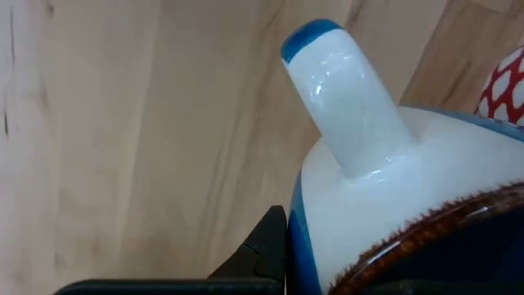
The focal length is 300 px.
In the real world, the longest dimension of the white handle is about 3.4 cm.
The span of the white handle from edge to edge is 1.6 cm.
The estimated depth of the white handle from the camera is 6.0 cm.
